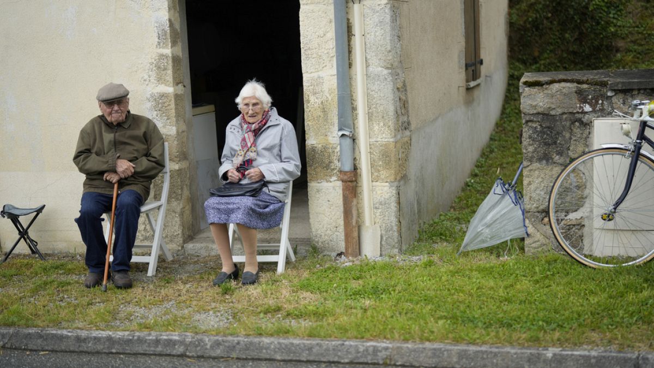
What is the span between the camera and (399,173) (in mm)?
5895

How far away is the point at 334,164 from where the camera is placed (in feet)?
19.2

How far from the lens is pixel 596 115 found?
5.32 metres

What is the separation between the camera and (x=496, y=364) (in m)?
3.83

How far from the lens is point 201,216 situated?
6.82m

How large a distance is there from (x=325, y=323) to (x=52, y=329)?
5.43 feet

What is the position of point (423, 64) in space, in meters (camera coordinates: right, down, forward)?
(0.86, -1.07, 6.83)

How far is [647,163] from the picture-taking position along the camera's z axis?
198 inches

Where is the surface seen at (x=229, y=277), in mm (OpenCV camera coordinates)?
(-704, 674, 5500)

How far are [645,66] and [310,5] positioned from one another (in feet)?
25.5

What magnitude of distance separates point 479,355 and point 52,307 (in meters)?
2.84

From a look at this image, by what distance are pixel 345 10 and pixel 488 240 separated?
201 centimetres

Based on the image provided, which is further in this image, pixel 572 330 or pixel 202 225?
pixel 202 225

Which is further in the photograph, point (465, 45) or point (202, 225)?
point (465, 45)

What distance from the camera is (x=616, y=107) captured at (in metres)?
5.27

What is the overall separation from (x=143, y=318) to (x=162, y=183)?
1.80m

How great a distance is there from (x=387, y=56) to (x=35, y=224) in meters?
3.42

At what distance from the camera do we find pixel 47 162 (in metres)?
6.55

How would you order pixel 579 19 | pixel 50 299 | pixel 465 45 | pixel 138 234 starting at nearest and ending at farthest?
pixel 50 299 < pixel 138 234 < pixel 465 45 < pixel 579 19

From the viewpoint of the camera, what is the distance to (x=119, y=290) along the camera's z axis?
544 centimetres

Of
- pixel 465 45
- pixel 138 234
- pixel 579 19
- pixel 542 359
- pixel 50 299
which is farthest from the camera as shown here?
pixel 579 19

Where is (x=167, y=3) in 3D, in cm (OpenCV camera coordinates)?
(-126, -143, 604)

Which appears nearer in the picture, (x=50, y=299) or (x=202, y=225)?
(x=50, y=299)
